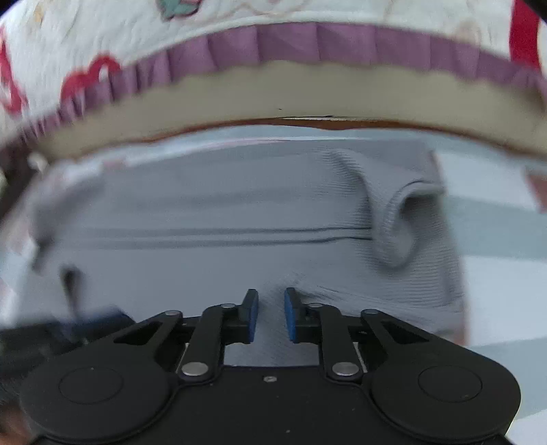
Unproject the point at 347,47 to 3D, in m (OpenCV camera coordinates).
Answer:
(0.077, -0.189, 0.194)

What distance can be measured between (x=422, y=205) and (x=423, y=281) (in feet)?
0.229

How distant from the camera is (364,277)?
0.159 meters

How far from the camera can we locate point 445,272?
15.4cm

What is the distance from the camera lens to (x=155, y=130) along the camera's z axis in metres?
0.345

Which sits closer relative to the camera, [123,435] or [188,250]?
[123,435]

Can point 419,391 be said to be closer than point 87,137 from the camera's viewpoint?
Yes

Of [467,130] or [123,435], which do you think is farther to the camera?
[467,130]

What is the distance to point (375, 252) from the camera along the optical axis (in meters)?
0.160

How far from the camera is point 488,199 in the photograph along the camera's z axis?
0.578 feet

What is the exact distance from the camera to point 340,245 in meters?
0.173

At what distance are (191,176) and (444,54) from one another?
11.57 inches

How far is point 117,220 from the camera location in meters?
0.239

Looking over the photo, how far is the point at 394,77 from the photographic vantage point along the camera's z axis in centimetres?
20.8

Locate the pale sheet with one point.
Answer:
(496,273)

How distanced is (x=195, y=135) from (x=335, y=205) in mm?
230

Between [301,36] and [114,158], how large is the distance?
1.107ft

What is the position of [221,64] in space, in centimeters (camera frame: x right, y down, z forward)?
(-5.5, -19.7, 23.9)
